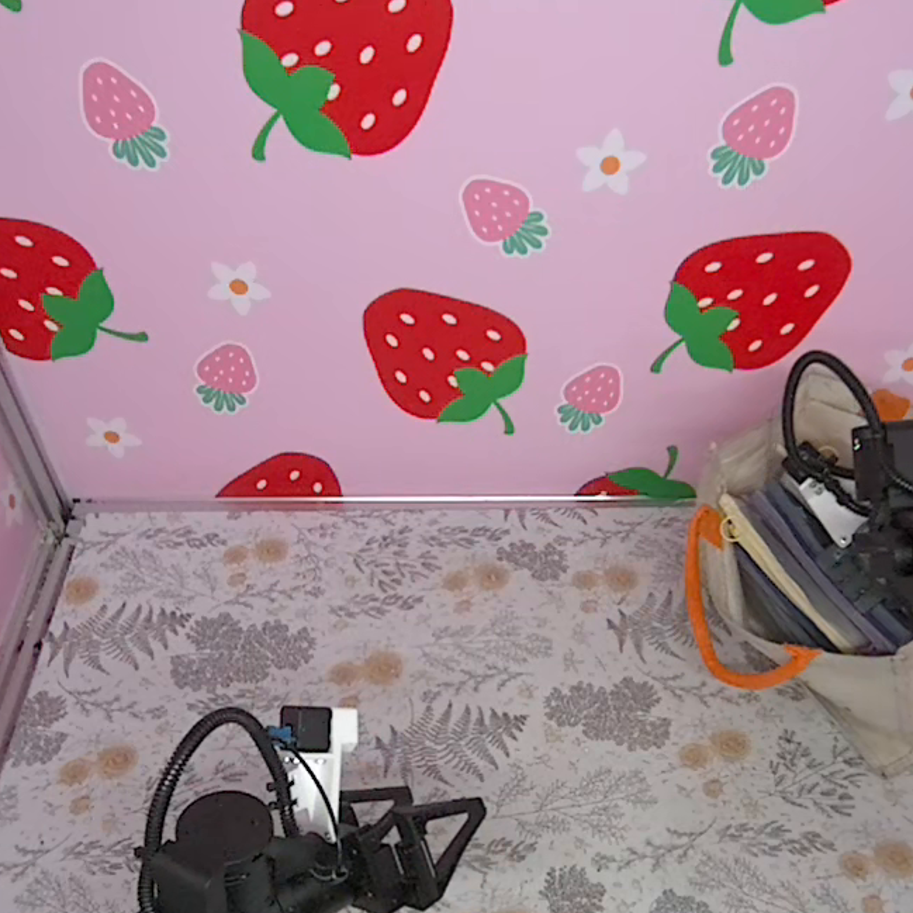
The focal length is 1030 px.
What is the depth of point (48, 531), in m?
1.26
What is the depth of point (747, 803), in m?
0.99
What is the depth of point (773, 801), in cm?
99.2
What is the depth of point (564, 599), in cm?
114.7
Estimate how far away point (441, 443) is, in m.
1.20
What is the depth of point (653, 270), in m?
1.04
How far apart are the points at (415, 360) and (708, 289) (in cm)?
31.8
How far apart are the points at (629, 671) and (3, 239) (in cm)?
76.5
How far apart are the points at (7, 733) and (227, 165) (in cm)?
60.5
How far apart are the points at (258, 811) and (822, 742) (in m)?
0.63
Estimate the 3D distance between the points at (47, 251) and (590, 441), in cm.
61.2
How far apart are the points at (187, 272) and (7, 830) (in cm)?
57.5
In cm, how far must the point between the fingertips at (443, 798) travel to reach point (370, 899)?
10.6
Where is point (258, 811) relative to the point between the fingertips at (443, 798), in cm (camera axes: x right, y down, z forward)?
-10.6, -2.0, -14.9
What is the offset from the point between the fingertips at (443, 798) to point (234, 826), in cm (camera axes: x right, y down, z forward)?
-11.7, -1.3, -16.0
